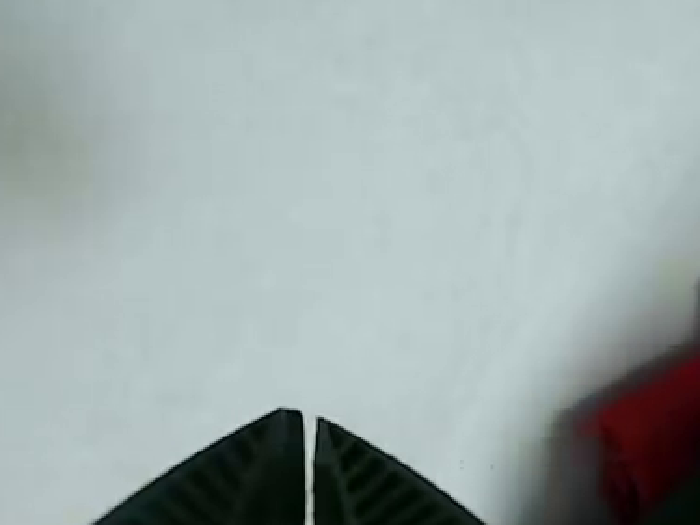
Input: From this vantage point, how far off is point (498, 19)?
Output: I'd say 23.1 cm.
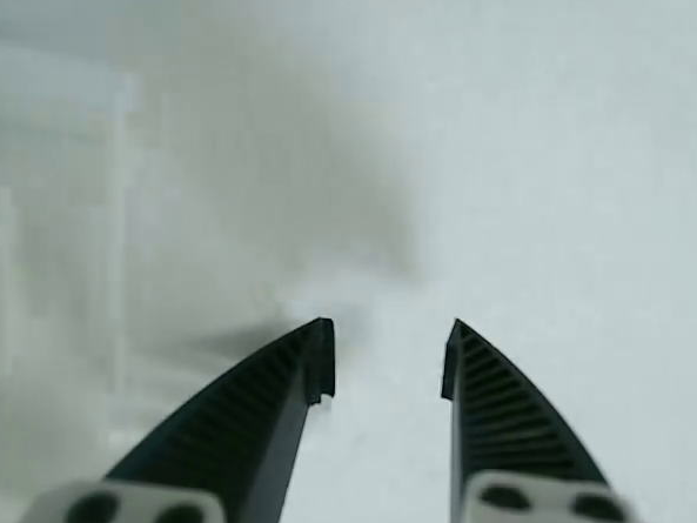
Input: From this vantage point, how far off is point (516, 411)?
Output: I'd say 9.7 cm.
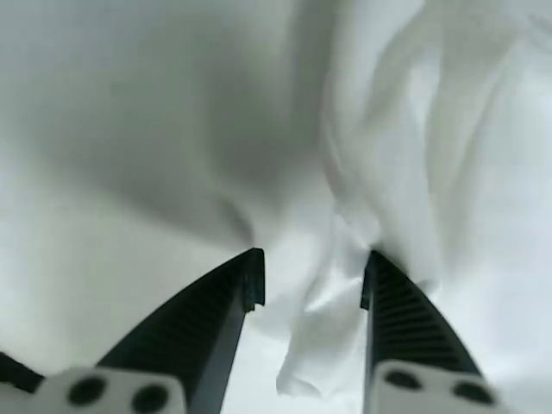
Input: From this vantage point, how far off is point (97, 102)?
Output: I'd say 10.7 cm.
